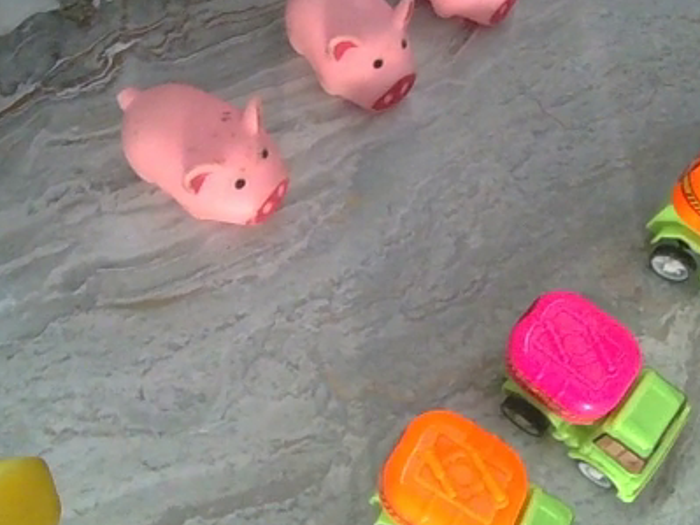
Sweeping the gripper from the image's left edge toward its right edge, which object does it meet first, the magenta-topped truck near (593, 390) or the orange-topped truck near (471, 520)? the orange-topped truck
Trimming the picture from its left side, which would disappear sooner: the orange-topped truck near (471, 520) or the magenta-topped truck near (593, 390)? the orange-topped truck
